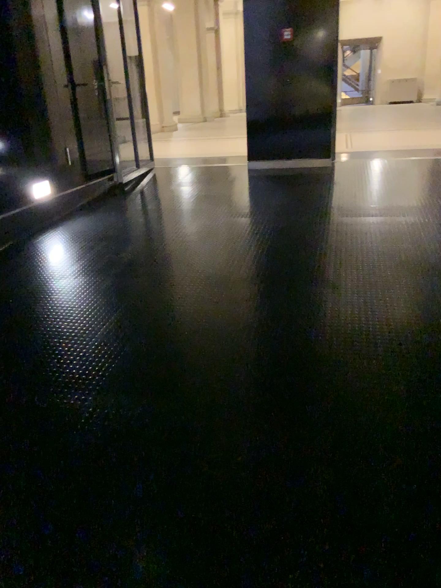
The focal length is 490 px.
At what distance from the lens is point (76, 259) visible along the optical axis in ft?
11.8

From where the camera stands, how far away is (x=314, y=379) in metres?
2.09

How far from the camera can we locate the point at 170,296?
2.94m

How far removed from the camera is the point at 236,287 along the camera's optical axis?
9.78ft

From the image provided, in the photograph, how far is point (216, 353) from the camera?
2.33 m

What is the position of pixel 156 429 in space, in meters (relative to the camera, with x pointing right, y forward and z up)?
(-0.24, 1.88, -0.55)

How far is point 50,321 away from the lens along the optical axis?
2.72 meters

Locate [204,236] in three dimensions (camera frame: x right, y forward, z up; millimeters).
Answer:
(-120, 3891, 406)

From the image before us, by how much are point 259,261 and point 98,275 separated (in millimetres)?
1097

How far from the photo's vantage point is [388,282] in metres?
2.93

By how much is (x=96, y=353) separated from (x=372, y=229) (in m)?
2.37

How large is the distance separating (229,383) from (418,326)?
1.03 meters

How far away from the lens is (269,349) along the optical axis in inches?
91.9

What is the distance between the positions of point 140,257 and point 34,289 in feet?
2.62

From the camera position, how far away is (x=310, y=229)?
3840mm

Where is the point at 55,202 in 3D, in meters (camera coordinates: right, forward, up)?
(-1.54, 4.56, 0.80)
